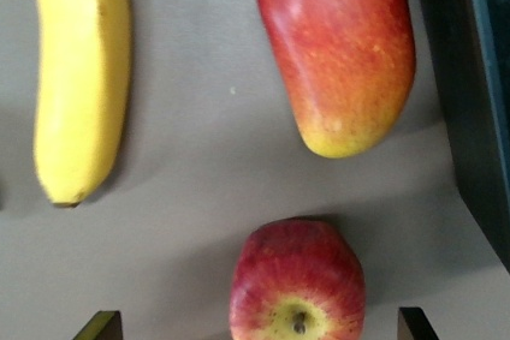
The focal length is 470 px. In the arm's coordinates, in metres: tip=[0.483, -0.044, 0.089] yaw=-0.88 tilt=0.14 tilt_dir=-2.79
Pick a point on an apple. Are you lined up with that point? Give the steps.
Apple: at (297, 294)
Going straight down, the gripper lands at: (273, 264)
Offset right in the image: about 0.011 m
Offset up in the image: about -0.012 m
Image right, in the arm's axes = (cos(yaw), sin(yaw)) = (cos(-0.88), sin(-0.88)) = (0.637, -0.771)
Image up, in the arm's axes = (-sin(yaw), cos(yaw)) = (0.771, 0.637)
Move = offset right * image right + offset up * image up = 0.011 * (0.637, -0.771) + (-0.012) * (0.771, 0.637) = (-0.002, -0.016) m
New position = tip + move = (0.483, -0.044) + (-0.002, -0.016) = (0.481, -0.060) m
Length of the move = sqrt((-0.002)^2 + (-0.016)^2) = 0.016 m
Lined up (within 0.02 m)? 0.016 < 0.02, so yes
